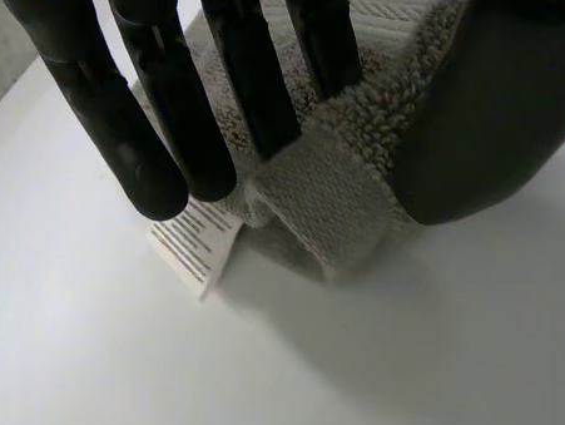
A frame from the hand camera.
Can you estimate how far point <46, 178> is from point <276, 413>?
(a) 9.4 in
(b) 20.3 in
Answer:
(a)
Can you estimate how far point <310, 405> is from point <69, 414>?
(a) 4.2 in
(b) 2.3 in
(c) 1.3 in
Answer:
(a)
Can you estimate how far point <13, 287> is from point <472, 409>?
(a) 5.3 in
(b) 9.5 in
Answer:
(b)
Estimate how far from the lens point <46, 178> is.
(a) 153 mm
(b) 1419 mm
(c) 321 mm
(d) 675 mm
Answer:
(c)
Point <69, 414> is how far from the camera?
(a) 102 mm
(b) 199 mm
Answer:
(b)
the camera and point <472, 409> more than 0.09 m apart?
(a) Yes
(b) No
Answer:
(a)
